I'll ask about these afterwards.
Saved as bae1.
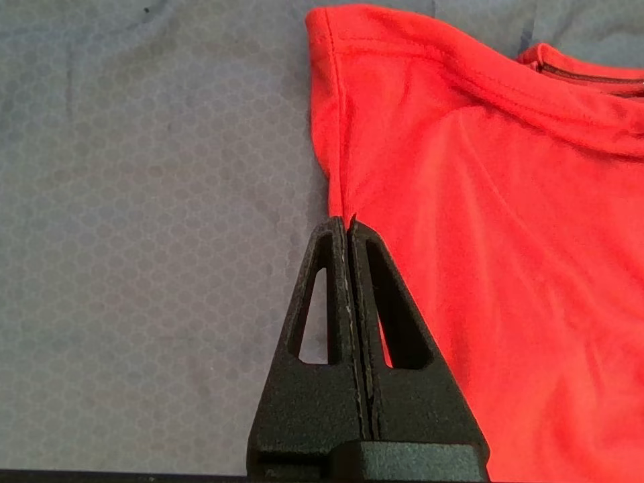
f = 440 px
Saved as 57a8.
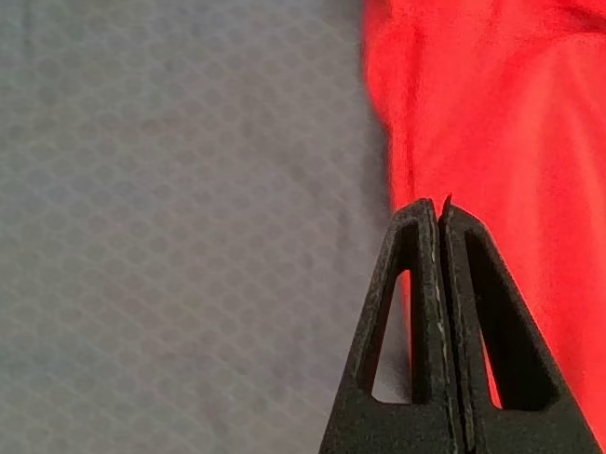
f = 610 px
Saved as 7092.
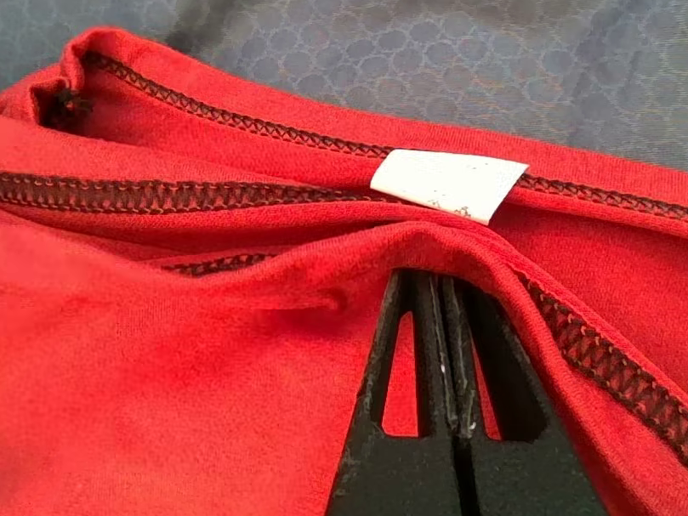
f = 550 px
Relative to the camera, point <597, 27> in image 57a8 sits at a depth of 23.2 centimetres.
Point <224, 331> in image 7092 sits 12.8 centimetres from the camera.
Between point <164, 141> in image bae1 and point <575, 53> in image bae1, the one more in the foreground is point <164, 141> in image bae1.
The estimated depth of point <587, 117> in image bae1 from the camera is 25.3 centimetres.
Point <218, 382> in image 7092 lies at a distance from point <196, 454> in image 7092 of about 1.7 centimetres.
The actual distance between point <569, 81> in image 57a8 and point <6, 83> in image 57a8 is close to 19.9 centimetres.
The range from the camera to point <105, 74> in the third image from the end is 19.6 centimetres.
